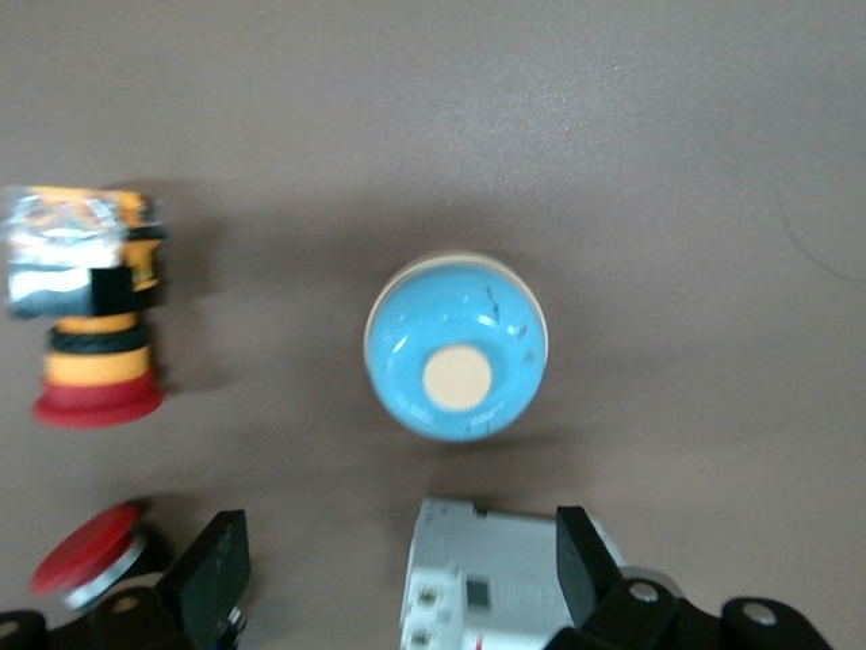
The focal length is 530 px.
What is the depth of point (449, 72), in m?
0.171
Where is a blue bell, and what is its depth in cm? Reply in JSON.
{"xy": [456, 348], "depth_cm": 15.7}
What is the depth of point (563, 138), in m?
0.176
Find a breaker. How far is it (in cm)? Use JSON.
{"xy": [493, 576], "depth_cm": 17.3}
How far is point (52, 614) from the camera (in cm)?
22.8
